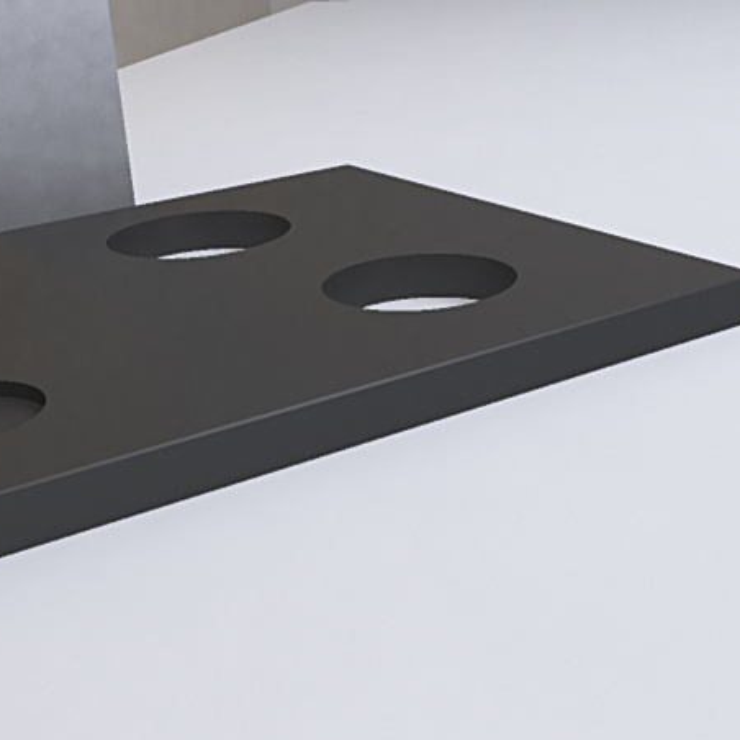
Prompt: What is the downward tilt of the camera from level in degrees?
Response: 20

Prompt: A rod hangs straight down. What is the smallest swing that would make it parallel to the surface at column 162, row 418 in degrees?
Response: 90

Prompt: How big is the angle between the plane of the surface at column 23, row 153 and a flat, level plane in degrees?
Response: 90

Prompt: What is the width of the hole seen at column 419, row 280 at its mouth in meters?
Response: 0.048

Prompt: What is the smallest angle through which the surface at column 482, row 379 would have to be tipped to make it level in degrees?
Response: 90

